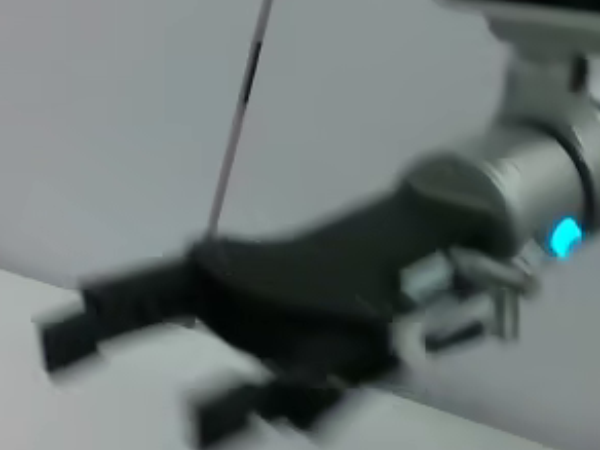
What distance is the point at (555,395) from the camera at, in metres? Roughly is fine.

I'd estimate 0.83 m.

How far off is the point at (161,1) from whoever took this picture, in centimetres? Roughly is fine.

I'd estimate 83 cm.

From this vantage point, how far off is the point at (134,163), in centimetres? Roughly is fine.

It's about 85 cm away.

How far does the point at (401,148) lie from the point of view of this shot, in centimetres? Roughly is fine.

It's 82 cm away.

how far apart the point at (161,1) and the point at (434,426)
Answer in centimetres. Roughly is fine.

Roughly 33 cm in a straight line.

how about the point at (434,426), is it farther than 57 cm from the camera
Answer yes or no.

yes

